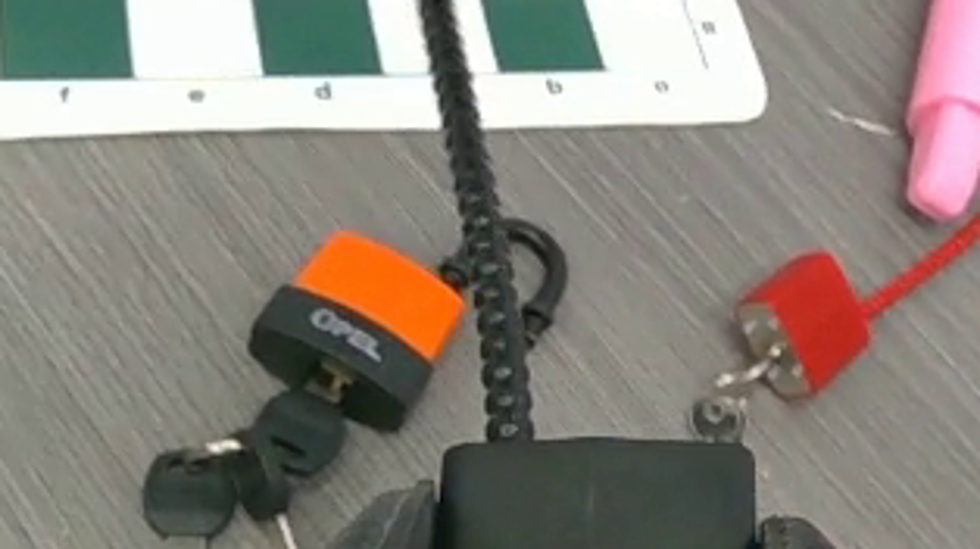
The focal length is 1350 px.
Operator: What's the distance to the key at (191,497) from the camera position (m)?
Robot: About 0.335 m from the camera.
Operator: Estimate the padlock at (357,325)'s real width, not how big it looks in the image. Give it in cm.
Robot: Just about 4.3 cm.
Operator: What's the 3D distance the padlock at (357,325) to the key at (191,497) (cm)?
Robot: 6.0 cm or so.
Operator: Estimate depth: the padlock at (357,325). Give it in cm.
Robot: It's roughly 35.1 cm from the lens.
